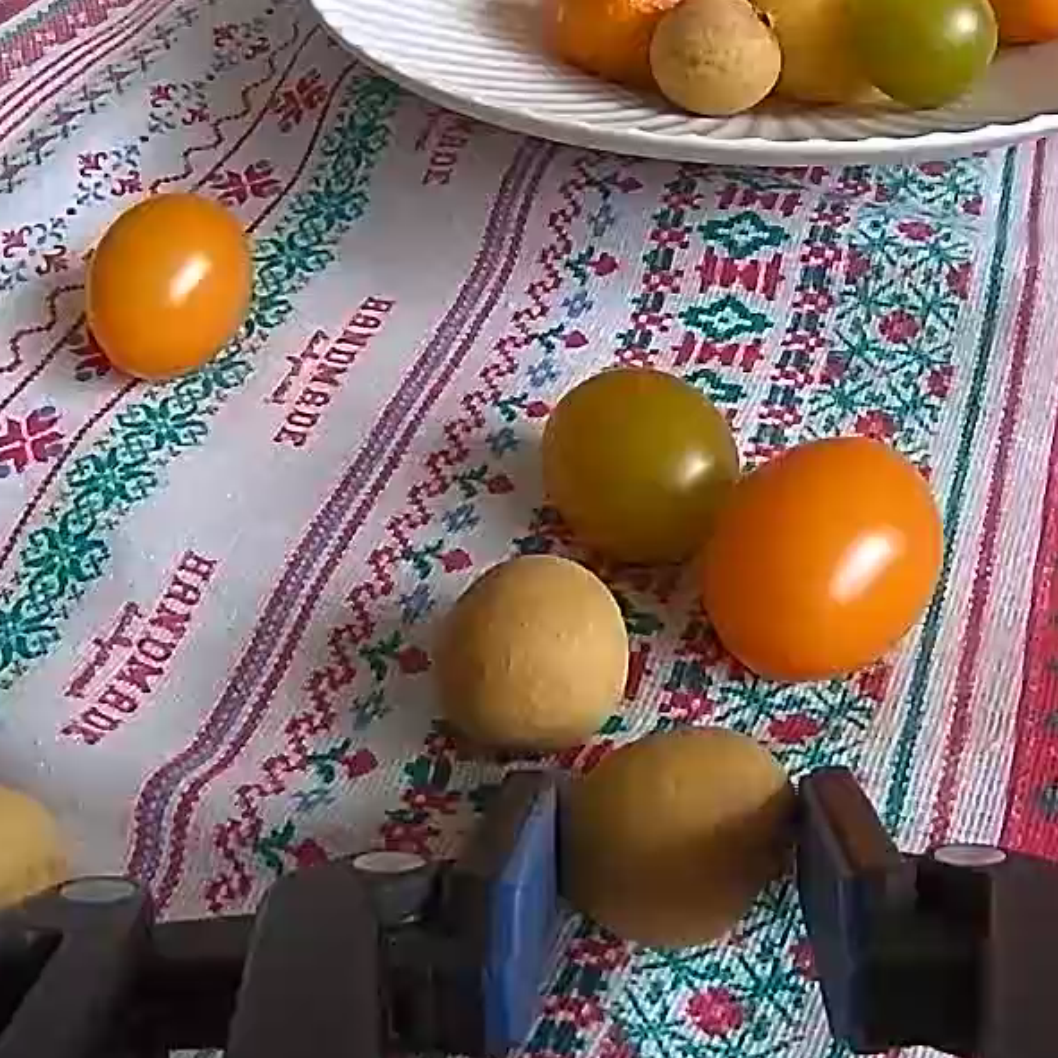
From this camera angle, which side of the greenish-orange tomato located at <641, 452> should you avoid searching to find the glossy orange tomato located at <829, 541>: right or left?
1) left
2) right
1
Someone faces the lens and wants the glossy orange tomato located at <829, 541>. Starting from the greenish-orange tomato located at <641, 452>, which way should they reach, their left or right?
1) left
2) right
1
